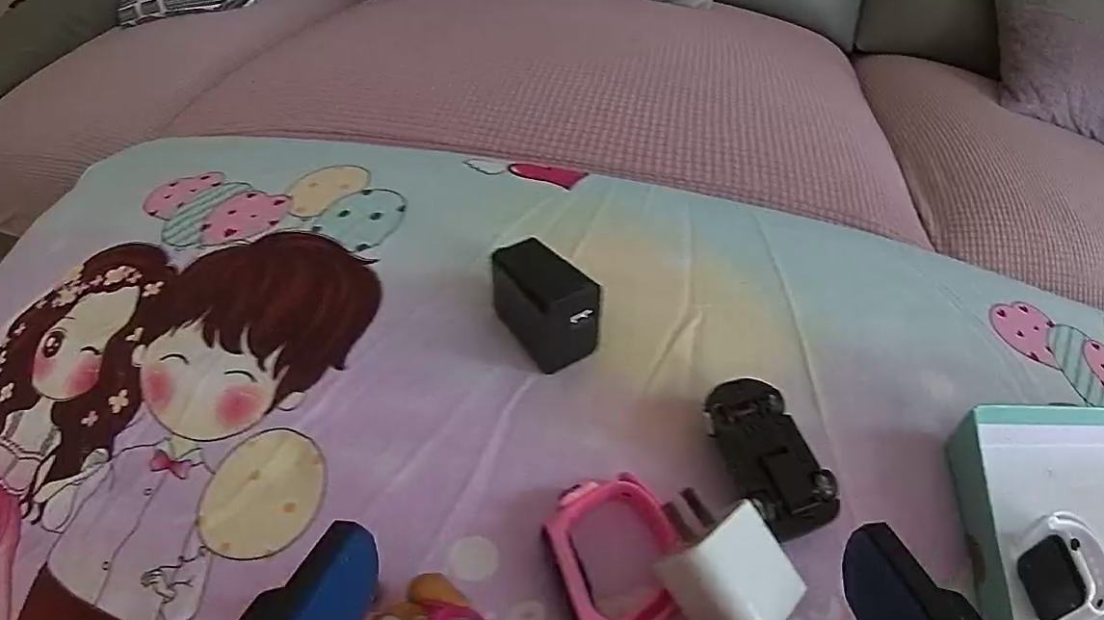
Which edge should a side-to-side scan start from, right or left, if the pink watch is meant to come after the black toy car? Right.
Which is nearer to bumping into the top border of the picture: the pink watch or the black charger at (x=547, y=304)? The black charger.
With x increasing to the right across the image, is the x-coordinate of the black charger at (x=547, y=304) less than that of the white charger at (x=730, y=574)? Yes.
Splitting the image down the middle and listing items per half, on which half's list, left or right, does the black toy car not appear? Left.
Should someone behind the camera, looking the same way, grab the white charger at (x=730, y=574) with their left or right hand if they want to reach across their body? Left.
